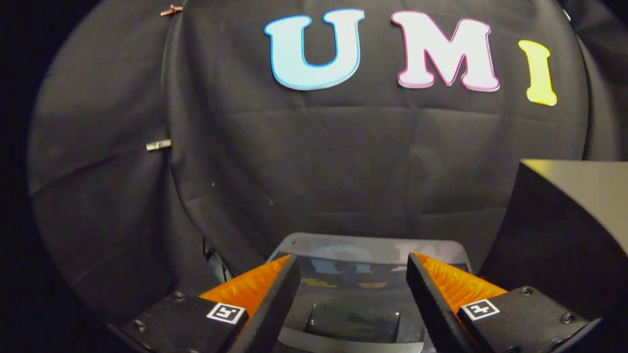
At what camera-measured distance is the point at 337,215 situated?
754mm

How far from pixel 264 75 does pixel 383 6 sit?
18.14 inches

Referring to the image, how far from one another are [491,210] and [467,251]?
0.737 ft

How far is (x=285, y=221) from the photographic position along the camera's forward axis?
32.00 inches

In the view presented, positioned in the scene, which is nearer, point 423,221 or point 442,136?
point 442,136

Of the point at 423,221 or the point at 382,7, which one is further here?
the point at 423,221

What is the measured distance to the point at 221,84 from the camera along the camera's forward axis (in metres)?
0.671

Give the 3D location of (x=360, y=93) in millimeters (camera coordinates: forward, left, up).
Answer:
(598, -129, 277)

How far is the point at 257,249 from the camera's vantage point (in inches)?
37.13

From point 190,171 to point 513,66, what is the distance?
1291 millimetres

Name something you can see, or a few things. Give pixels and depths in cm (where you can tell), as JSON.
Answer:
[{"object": "black cloth wall", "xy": [321, 161], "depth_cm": 69.8}, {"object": "small dark-grey top-loading washing machine", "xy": [348, 351]}]

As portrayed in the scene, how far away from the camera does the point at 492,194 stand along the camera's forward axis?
23.56 inches

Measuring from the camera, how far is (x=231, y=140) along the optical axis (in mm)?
734

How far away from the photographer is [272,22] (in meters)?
0.560

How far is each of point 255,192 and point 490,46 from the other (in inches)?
39.91

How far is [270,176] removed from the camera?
0.748 metres

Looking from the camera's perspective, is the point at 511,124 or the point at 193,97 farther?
the point at 193,97

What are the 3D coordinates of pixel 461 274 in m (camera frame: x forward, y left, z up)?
(0.095, -0.080, -0.067)
